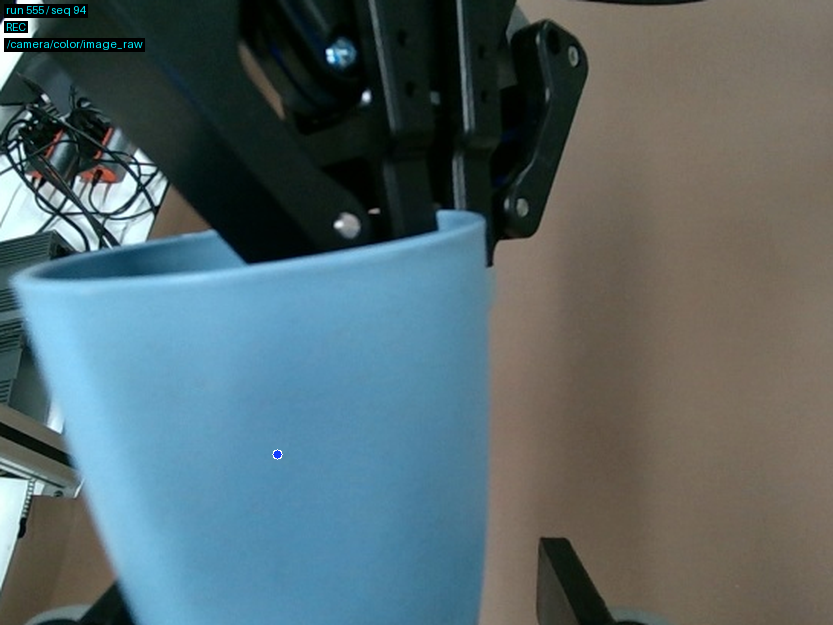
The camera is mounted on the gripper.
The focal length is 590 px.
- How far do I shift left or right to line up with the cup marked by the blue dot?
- Left 10 millimeters
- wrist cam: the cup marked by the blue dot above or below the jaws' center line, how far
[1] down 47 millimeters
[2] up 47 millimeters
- [2] up 47 millimeters
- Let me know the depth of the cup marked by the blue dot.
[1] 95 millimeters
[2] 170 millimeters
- [1] 95 millimeters
